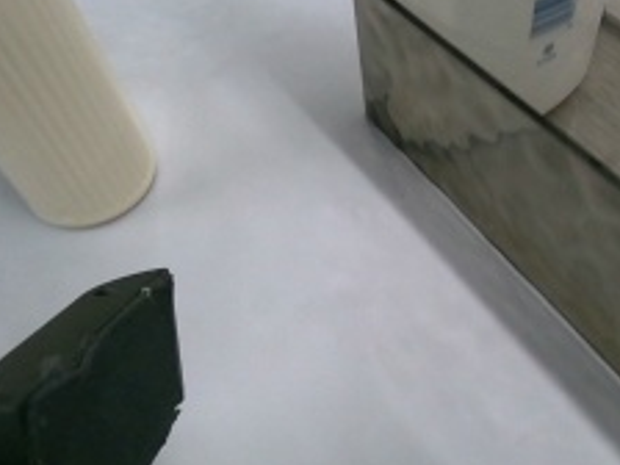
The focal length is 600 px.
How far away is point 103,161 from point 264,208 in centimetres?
6.5

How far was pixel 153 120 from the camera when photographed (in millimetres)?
305

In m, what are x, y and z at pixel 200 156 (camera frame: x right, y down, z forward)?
(-0.049, -0.034, 0.286)

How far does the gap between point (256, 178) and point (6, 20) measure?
0.358 ft

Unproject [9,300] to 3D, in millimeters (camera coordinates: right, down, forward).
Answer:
(-117, 27, 254)

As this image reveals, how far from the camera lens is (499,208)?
0.212m

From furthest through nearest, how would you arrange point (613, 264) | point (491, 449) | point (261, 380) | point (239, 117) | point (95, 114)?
point (239, 117)
point (95, 114)
point (261, 380)
point (491, 449)
point (613, 264)

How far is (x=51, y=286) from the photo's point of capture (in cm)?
25.5

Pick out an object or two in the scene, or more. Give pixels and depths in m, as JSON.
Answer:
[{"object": "cream ribbed bottle", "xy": [15, 81], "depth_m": 0.212}, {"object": "tray wall", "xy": [582, 247], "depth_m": 0.177}]

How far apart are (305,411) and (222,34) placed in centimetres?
21.9

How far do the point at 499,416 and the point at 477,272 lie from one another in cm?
5.8

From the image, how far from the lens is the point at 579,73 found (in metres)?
0.262

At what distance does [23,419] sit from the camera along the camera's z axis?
2.47 inches

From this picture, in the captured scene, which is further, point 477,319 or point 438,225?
point 438,225

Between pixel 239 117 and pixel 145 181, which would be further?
pixel 239 117

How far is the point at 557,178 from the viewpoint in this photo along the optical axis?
172mm

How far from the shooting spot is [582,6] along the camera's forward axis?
22.3 centimetres

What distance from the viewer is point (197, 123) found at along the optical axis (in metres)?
0.299
